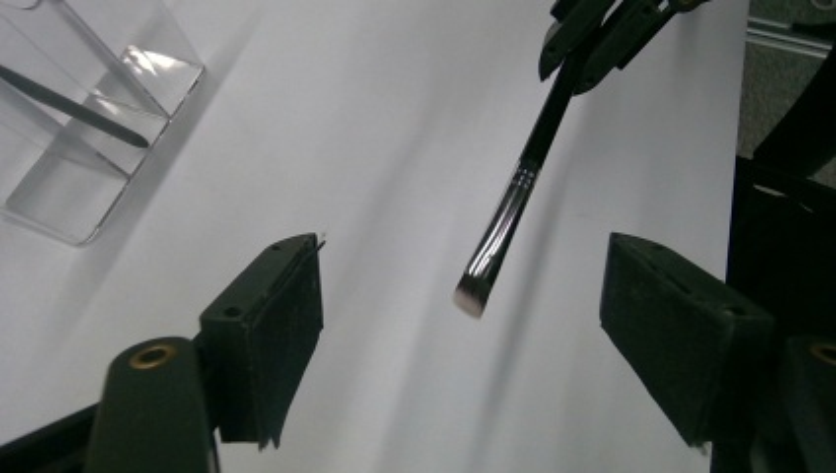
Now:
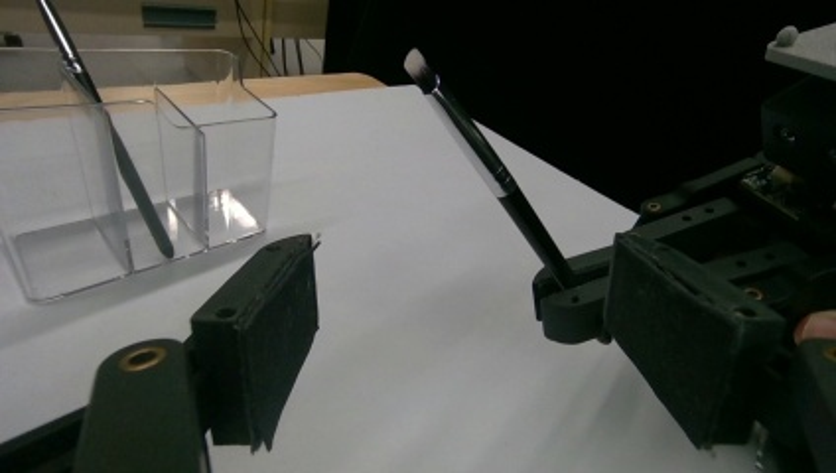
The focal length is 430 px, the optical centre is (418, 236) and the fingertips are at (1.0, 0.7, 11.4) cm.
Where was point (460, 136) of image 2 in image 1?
out of view
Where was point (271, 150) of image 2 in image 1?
out of view
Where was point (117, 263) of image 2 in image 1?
[110, 177]
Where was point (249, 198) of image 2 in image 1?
[159, 41]
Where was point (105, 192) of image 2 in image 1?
[29, 119]
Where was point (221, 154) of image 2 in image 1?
[94, 7]
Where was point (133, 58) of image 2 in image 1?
out of view
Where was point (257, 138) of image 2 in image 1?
out of view
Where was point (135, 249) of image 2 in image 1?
[111, 156]
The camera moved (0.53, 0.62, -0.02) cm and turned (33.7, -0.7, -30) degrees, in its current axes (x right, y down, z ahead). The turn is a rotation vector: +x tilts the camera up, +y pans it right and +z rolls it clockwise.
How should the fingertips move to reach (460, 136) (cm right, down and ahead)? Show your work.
Same point in image 1: out of view, so can't triangulate
Estimated depth ≈ 11.7 cm
Right of the camera = (x - centre x) * depth / focal length = (460 - 418) * 11.7 / 430 = 1.1 cm
Down from the camera = (y - centre y) * depth / focal length = (136 - 236) * 11.7 / 430 = -2.7 cm
Offset = (right, down, depth) - fingertips = (1.1, -2.7, 11.7) - (1.0, 0.7, 11.4) = (0.1, -3.4, 0.3) cm
Is that point where the fingertips would close? no
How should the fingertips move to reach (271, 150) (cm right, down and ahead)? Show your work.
Same point in image 1: out of view, so can't triangulate
Estimated depth ≈ 25.4 cm
Right of the camera = (x - centre x) * depth / focal length = (271 - 418) * 25.4 / 430 = -8.7 cm
Down from the camera = (y - centre y) * depth / focal length = (150 - 236) * 25.4 / 430 = -5.1 cm
Offset = (right, down, depth) - fingertips = (-8.7, -5.1, 25.4) - (1.0, 0.7, 11.4) = (-9.7, -5.8, 14.0) cm
Is that point where the fingertips would close? no
